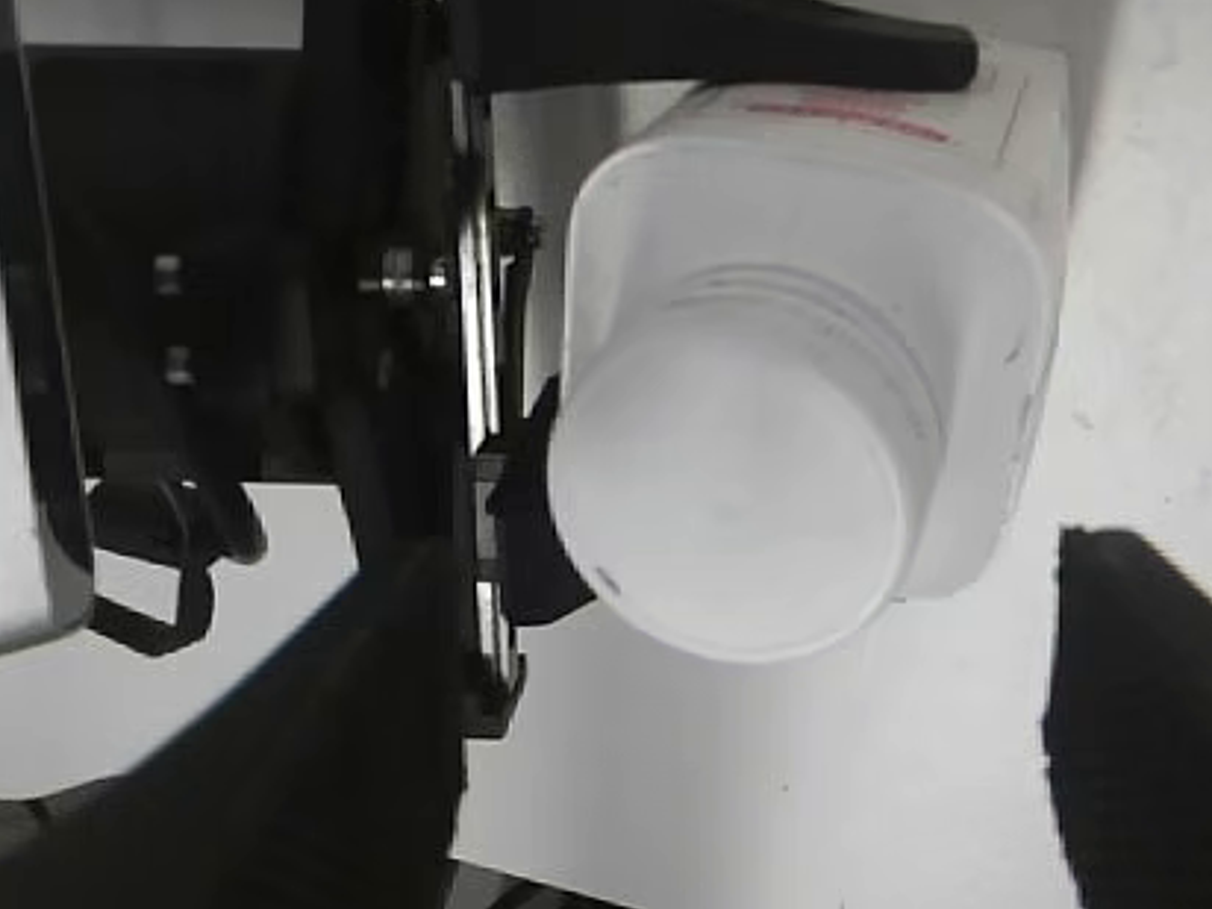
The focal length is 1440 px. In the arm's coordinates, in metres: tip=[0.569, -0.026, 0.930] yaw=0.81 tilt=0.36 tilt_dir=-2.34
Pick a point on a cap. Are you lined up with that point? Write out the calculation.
Cap: pixel (731, 492)
Spot straight below the gripper: (859, 470)
Gap right in the image ≈ -0.013 m
Gap up in the image ≈ -0.004 m
Image right, in the arm's axes = (cos(yaw), sin(yaw)) = (cos(0.81), sin(0.81)) = (0.689, 0.724)
Image up, in the arm's axes = (-sin(yaw), cos(yaw)) = (-0.724, 0.689)
Move = gap right * image right + gap up * image up = -0.013 * (0.689, 0.724) + (-0.004) * (-0.724, 0.689) = (-0.006, -0.012) m
Goal = tip + move = (0.569, -0.026) + (-0.006, -0.012) = (0.563, -0.038) m
Distance to move = sqrt((-0.006)^2 + (-0.012)^2) = 0.013 m
Lined up (within 0.02 m)? 0.013 < 0.02, so yes
